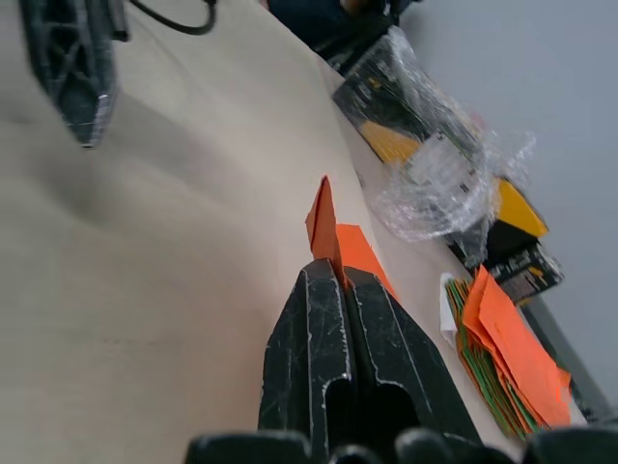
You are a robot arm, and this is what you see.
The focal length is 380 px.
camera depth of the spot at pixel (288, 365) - 60 mm
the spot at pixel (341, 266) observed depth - 88 mm
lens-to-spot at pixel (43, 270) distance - 118 mm
